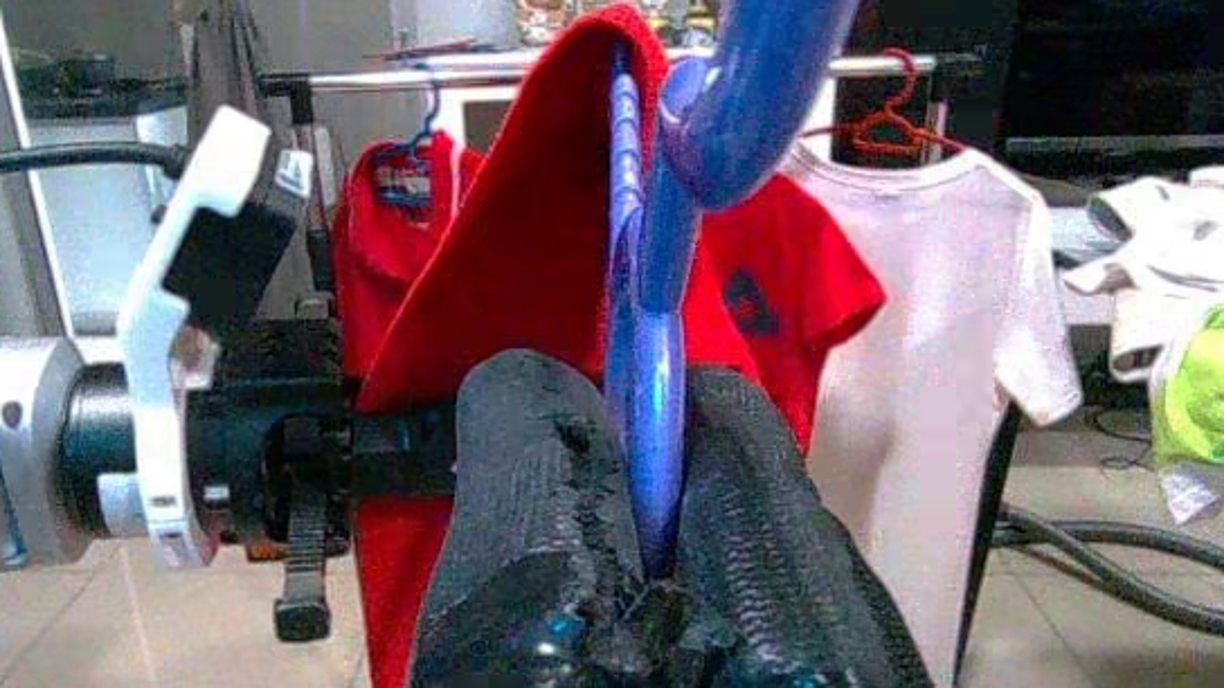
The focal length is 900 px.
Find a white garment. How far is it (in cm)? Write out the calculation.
Position in the image: (968, 338)
Endpoints: (924, 166), (959, 626)
Apparent span = sqrt((959 - 924)^2 + (626 - 166)^2) = 461 px
Real span: about 54.3 cm
Depth = focal length * real span / apparent span = 900 * 54.3 / 461 = 106.0 cm
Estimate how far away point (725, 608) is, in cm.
6.3
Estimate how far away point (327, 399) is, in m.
0.26
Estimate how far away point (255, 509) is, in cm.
25.3
